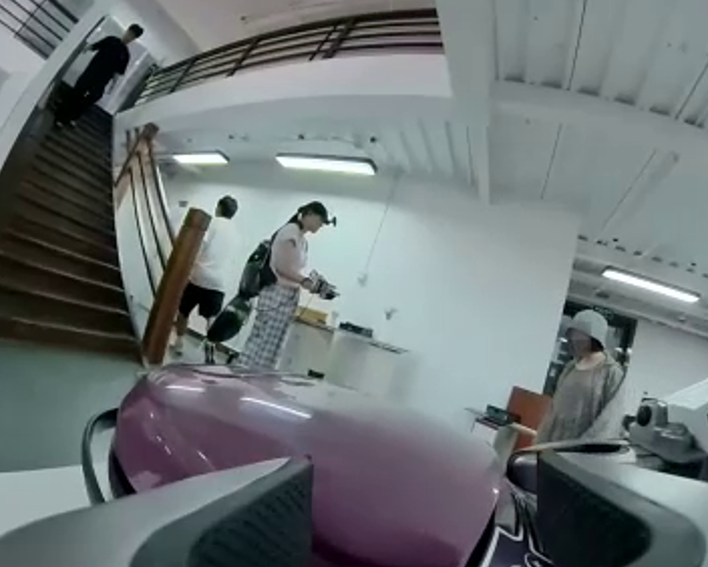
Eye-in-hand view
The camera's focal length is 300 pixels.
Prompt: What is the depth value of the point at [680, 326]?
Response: Around 3.12 meters

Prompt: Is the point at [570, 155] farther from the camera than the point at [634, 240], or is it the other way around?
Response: The point at [634, 240]

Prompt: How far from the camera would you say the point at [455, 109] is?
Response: Around 1.78 meters

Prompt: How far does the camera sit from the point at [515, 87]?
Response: Around 1.59 meters

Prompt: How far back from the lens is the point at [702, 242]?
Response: Around 1.77 meters

